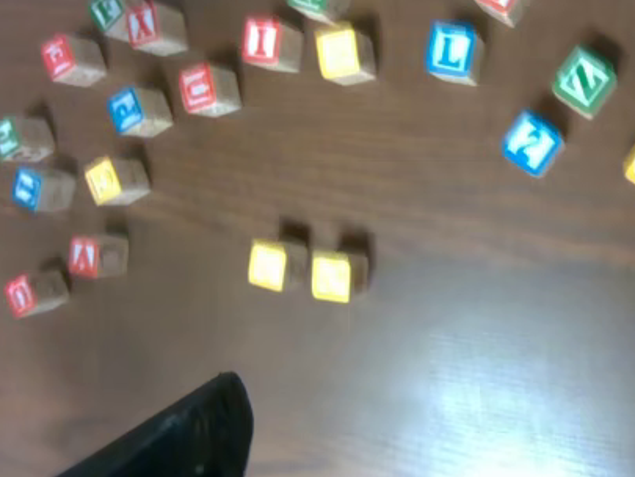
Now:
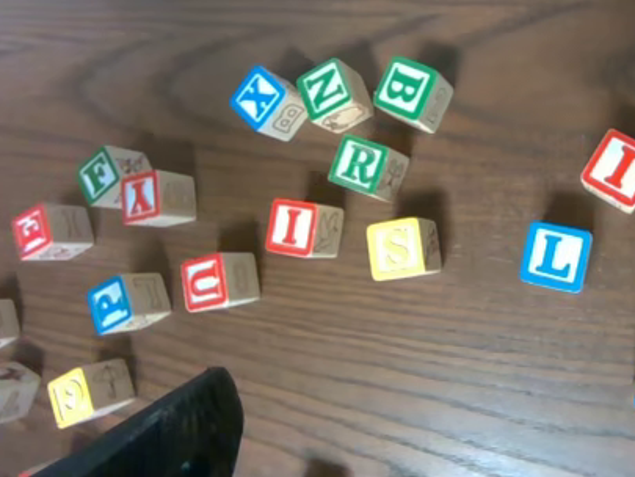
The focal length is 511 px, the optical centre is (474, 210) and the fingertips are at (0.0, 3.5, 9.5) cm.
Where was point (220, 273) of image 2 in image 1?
[209, 81]
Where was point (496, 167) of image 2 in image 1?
out of view
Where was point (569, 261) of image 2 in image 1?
[460, 55]
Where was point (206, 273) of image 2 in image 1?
[198, 82]
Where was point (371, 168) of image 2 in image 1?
out of view
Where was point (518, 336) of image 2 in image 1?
[431, 123]
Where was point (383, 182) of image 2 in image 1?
[329, 6]
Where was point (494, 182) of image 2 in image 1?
[415, 8]
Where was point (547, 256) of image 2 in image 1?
[445, 53]
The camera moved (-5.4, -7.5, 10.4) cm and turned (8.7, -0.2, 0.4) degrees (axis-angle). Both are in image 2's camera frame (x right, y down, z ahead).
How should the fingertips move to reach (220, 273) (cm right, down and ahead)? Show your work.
Match in image 1: (209, 81)
Lens distortion: small
Without the rotation = (209, 81) rotated by (-8.7, 0.2, -0.4) degrees = (217, 163)
Parallax in y = 163 - 273 = -110 px
Pixels from centre = 163 - 210 = -47 px
Depth = (focal length · move down - pixels from centre · move ahead) / parallax = (511 · (-7.5) - (-47) · 10.4) / (-110) = (-3832.5 - (-488.8)) / (-110) = -3343.7 / (-110) = 30.4 cm
Right of the camera = (x - centre x) · depth / focal length = (220 - 474) · 30.4 / 511 = -15.1 cm
Down from the camera = (y - centre y) · depth / focal length = (273 - 210) · 30.4 / 511 = 3.7 cm
Offset = (right, down, depth) - fingertips = (-15.1, 3.7, 30.4) - (0.0, 3.5, 9.5) = (-15.1, 0.2, 20.9) cm
Would the fingertips close on that exact spot? no
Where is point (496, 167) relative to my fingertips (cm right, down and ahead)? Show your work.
Match in image 1: out of view, so can't triangulate
Depth by eye ≈ 29.1 cm
Right of the camera = (x - centre x) · depth / focal length = (496 - 474) · 29.1 / 511 = 1.3 cm
Down from the camera = (y - centre y) · depth / focal length = (167 - 210) · 29.1 / 511 = -2.4 cm
Offset = (right, down, depth) - fingertips = (1.3, -2.4, 29.1) - (0.0, 3.5, 9.5) = (1.3, -5.9, 19.6) cm
Would the fingertips close on that exact spot? no
